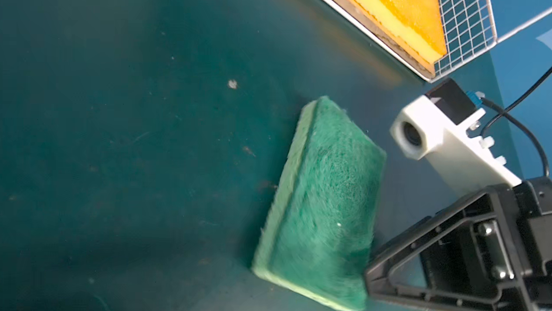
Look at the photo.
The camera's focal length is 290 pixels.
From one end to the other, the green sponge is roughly 10.8 cm.
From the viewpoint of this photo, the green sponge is 16.2 cm away.
